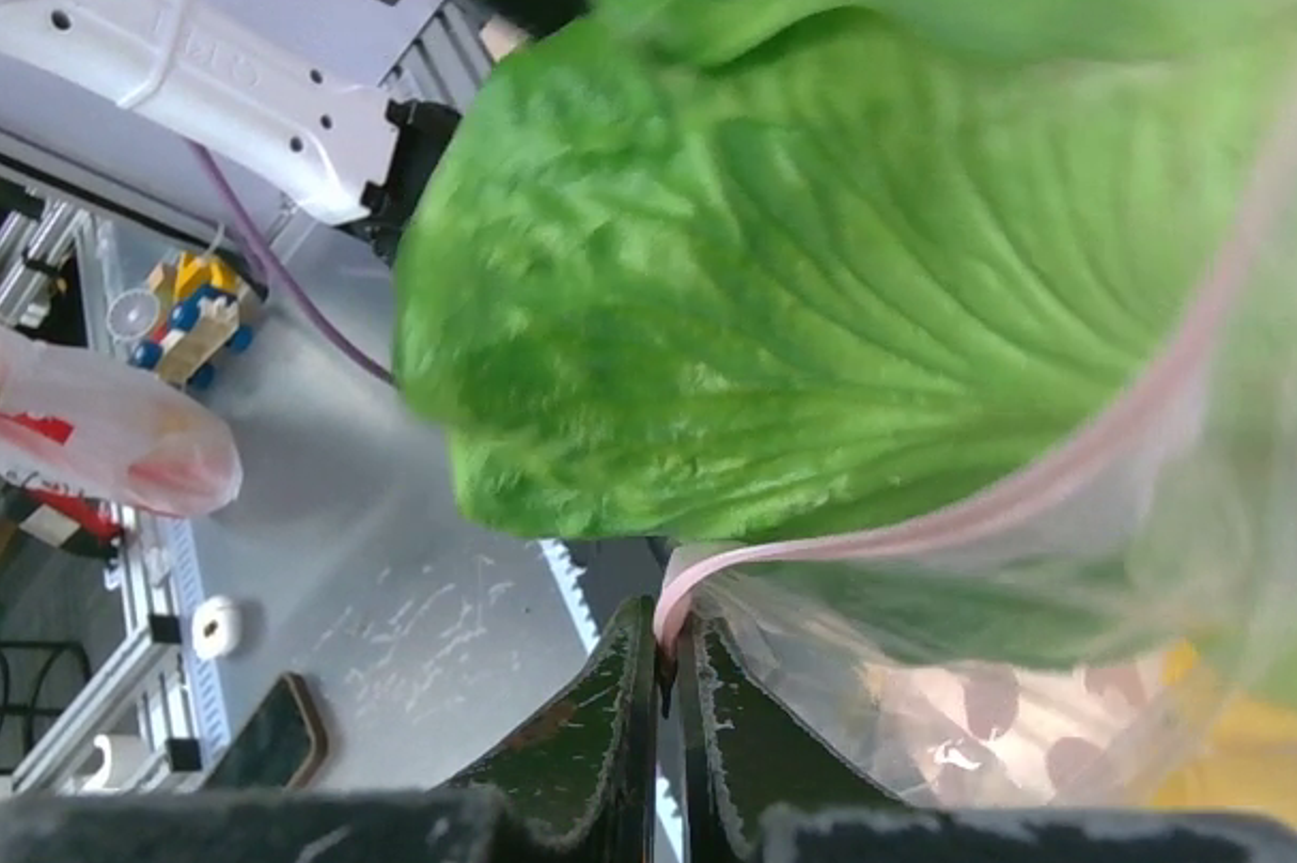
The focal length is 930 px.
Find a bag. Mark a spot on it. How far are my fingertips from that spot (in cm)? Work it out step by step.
Where the fingertips would meet: pixel (672, 614), depth ≈ 14.9 cm
Bag: pixel (71, 417), depth ≈ 68.1 cm
Forward = object depth − fingertip depth = 68.1 − 14.9 = 53.2 cm
Right of the fingertips ≈ -46.2 cm
Down from the fingertips ≈ -7.2 cm
Total distance = √(forward² + right² + down²) = √(53.2² + (-46.2)² + (-7.2)²) = 70.8 cm
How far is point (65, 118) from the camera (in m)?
0.678
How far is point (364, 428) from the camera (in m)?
0.695
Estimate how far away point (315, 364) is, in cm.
75.8
